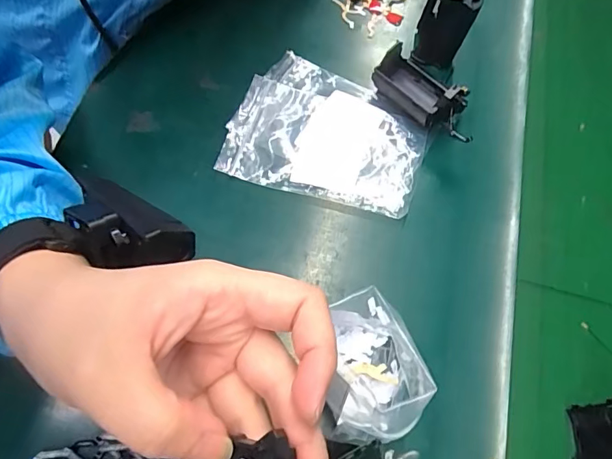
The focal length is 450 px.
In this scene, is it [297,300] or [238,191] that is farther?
[238,191]

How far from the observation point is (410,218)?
333mm

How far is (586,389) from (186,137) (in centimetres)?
34.1

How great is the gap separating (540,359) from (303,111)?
0.854ft

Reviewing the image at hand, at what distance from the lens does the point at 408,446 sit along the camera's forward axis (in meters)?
0.266

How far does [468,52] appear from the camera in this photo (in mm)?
417

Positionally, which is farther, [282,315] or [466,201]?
[466,201]

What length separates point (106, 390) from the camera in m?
0.145

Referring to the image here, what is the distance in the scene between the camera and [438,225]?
333mm

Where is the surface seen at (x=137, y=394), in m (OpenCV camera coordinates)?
(-0.054, 0.053, 0.146)

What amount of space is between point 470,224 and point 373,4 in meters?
0.255

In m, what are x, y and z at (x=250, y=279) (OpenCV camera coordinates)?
(-0.021, 0.019, 0.171)

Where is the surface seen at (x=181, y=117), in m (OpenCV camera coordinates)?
(-0.101, -0.091, 0.369)

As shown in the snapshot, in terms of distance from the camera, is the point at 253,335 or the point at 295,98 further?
the point at 295,98

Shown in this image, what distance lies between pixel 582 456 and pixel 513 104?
273 millimetres

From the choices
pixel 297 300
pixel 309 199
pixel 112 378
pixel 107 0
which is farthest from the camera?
pixel 107 0

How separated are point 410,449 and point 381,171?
0.636 feet

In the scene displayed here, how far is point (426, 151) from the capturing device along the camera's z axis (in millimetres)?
365

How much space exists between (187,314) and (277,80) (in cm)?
27.5

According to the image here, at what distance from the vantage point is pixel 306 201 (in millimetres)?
337

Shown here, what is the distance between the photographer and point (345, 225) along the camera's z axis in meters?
0.332

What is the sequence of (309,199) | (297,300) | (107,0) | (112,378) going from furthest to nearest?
(107,0), (309,199), (297,300), (112,378)

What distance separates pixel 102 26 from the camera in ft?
1.290
